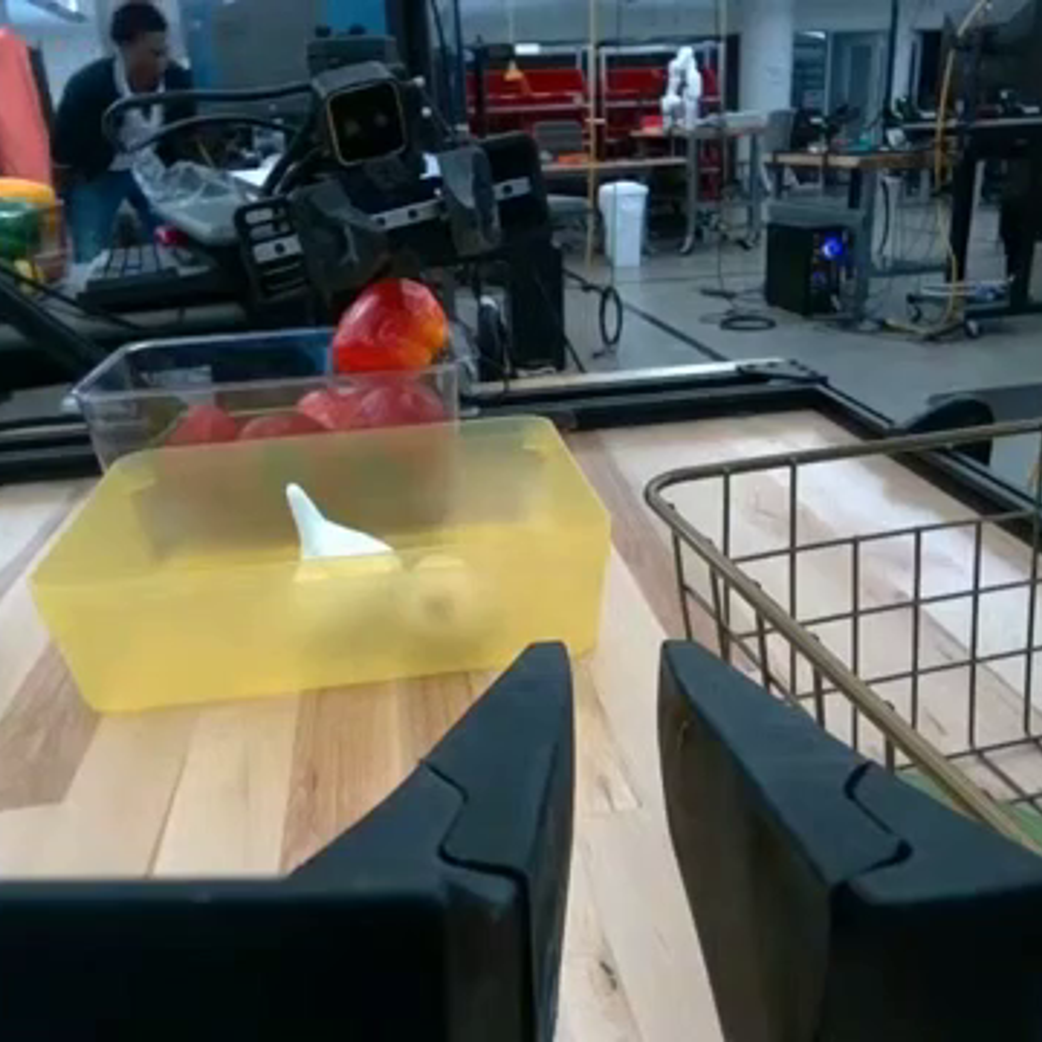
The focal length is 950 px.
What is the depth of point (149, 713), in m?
0.417
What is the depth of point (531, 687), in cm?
9.2
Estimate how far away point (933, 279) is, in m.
4.620
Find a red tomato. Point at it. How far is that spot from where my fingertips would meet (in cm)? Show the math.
Where the fingertips would meet: at (612, 687), depth ≈ 10.9 cm
Red tomato: at (392, 322), depth ≈ 60.8 cm
Ahead = object depth - fingertip depth = 60.8 - 10.9 = 49.9 cm
Right of the fingertips ≈ -9.3 cm
Down from the fingertips ≈ -15.0 cm
Total distance = √(ahead² + right² + down²) = √(49.9² + (-9.3)² + (-15.0)²) = 52.9 cm
